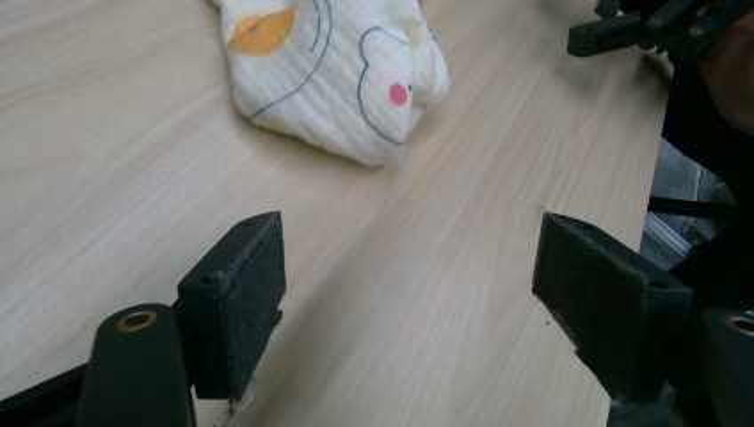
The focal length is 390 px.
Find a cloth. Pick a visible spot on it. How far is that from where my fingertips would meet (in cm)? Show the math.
Where the fingertips would meet: pixel (410, 239), depth: about 11.4 cm
Cloth: pixel (338, 70), depth: about 15.3 cm
Ahead = object depth - fingertip depth = 15.3 - 11.4 = 3.9 cm
Right of the fingertips: about -2.5 cm
Down from the fingertips: about -6.5 cm
Distance = sqrt(ahead^2 + right^2 + down^2) = sqrt(3.9^2 + (-2.5)^2 + (-6.5)^2) = 8.0 cm
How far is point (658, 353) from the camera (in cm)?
6.8
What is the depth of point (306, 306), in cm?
14.4
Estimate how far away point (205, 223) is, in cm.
14.3
